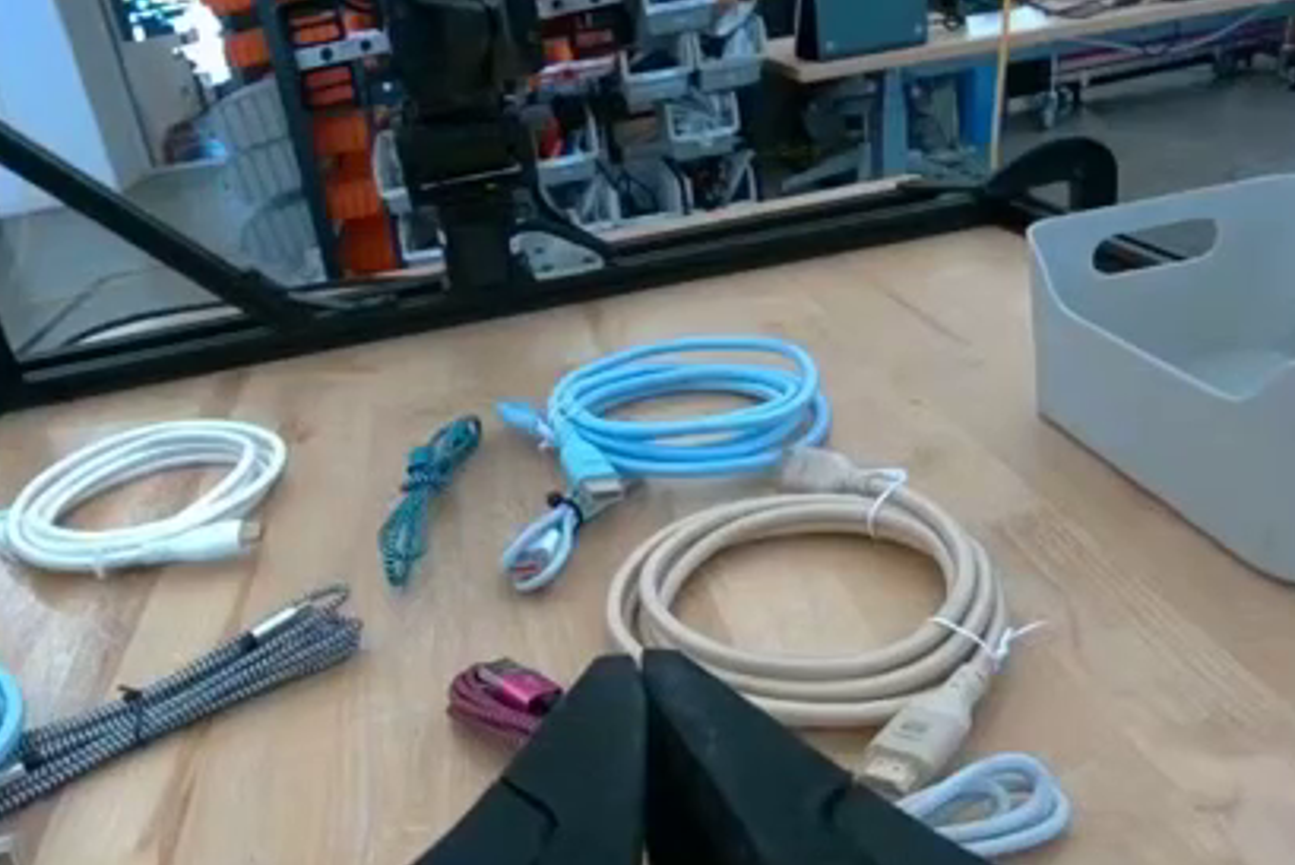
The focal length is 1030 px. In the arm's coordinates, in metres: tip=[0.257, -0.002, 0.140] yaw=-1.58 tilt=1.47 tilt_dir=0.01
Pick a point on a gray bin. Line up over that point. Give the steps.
Gray bin: pixel (1293, 372)
Going straight down, the gripper lands: below the image
Offset right in the image ≈ 0.205 m
Offset up in the image ≈ 0.198 m
Image right, in the arm's axes = (cos(yaw), sin(yaw)) = (cos(-1.58), sin(-1.58)) = (-0.009, -1.000)
Image up, in the arm's axes = (-sin(yaw), cos(yaw)) = (1.000, -0.009)
Move = offset right · image right + offset up · image up = 0.205 · (-0.009, -1.000) + 0.198 · (1.000, -0.009) = (0.196, -0.207) m
Goal = tip + move = (0.257, -0.002) + (0.196, -0.207) = (0.453, -0.209) m
Distance to move = √(0.196² + (-0.207)²) = 0.285 m
Lined up already (within 0.02 m)? 0.285 ≥ 0.02, so no
